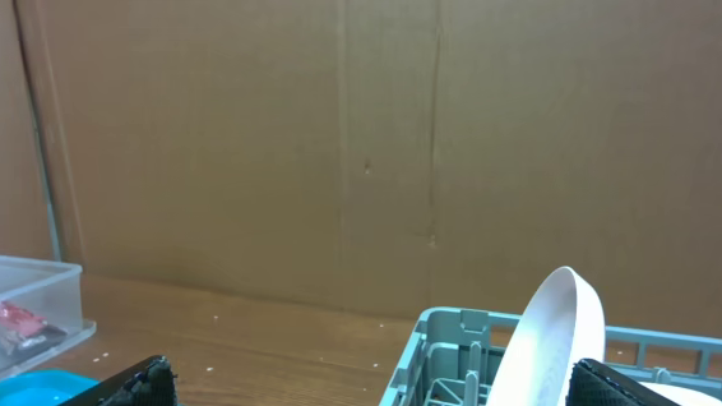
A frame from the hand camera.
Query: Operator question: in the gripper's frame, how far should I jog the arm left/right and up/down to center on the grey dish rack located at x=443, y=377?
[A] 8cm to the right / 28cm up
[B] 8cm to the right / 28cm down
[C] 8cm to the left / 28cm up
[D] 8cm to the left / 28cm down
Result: [B]
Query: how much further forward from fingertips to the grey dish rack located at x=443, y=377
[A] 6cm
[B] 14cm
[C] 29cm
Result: [C]
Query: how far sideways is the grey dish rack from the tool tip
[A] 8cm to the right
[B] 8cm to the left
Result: [A]
